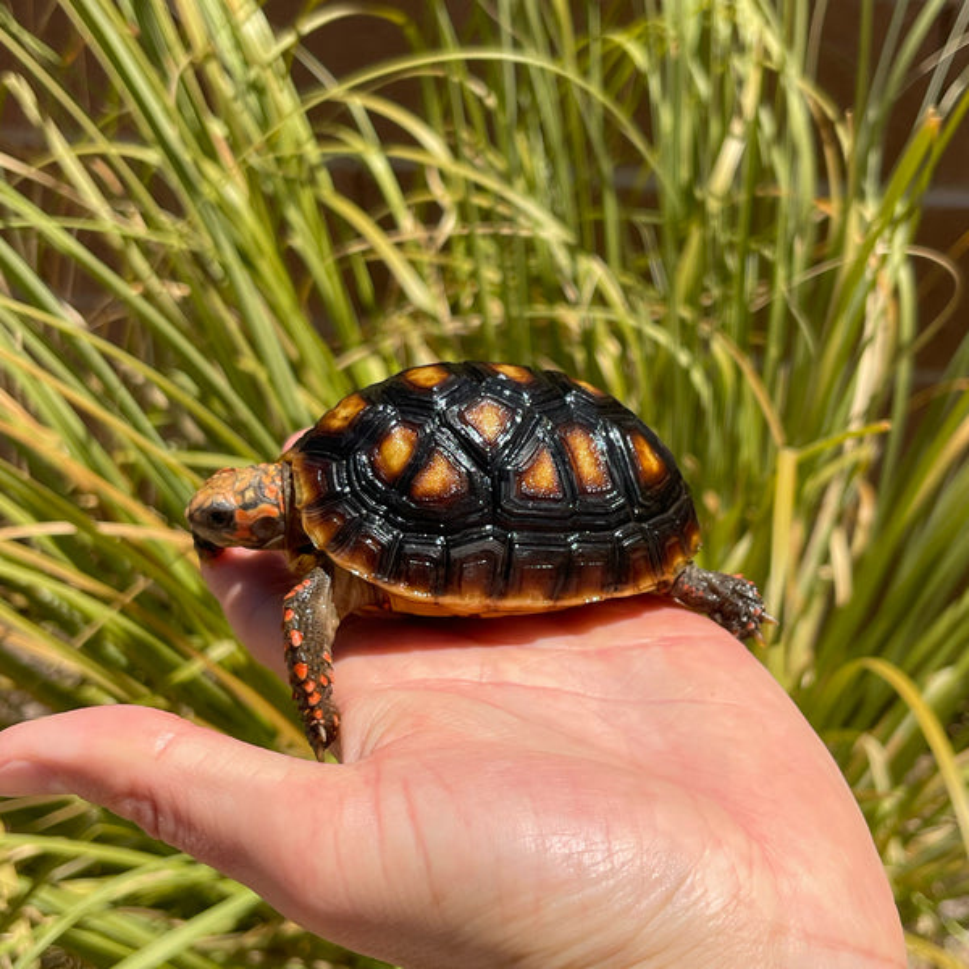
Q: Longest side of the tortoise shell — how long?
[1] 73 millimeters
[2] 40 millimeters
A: 1
